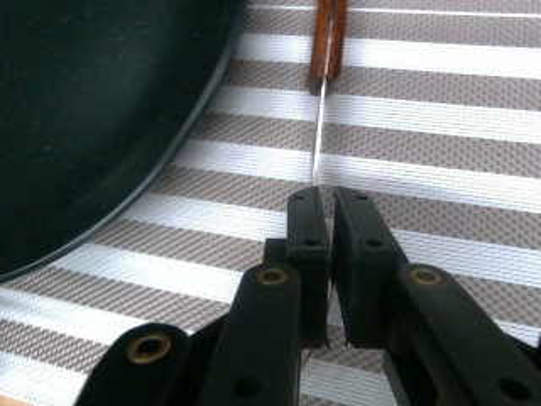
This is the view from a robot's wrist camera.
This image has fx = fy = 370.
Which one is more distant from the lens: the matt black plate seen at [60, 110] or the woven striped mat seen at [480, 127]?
the matt black plate
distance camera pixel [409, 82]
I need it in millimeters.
126 mm
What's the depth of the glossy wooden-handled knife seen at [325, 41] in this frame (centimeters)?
12.3 cm
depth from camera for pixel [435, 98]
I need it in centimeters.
12.2 cm
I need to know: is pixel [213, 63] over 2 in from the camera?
yes
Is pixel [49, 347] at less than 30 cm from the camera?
yes
